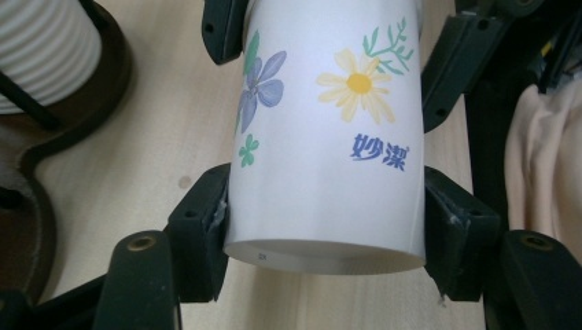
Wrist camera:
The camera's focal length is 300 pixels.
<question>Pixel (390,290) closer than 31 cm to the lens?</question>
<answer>yes</answer>
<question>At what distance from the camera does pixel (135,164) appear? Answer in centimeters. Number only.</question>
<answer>14.9</answer>
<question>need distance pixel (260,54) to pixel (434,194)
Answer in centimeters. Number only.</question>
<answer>5.6</answer>
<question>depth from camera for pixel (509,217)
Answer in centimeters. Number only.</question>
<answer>19.9</answer>
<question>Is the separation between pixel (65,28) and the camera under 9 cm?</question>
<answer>no</answer>
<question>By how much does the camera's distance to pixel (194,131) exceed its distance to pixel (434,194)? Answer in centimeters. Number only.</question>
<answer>8.9</answer>
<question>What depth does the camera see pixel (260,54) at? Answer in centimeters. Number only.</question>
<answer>7.7</answer>
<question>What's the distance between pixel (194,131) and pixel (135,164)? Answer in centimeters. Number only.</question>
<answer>3.4</answer>
